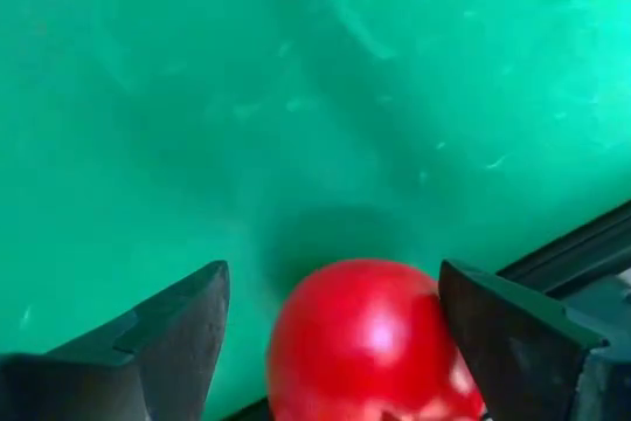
Gripper-frame vertical error to the small bright red tomato-like fruit? In cm, please.
Down: 1.7 cm
How much lateral travel brings the tool tip in line with the small bright red tomato-like fruit? In cm, please.
Right: 0.5 cm
